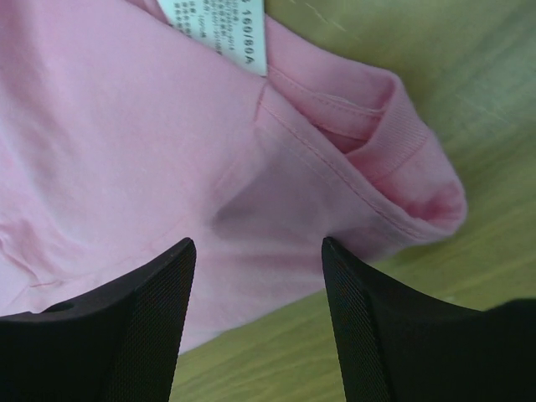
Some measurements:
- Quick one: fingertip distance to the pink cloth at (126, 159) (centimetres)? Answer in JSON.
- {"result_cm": 8.0}
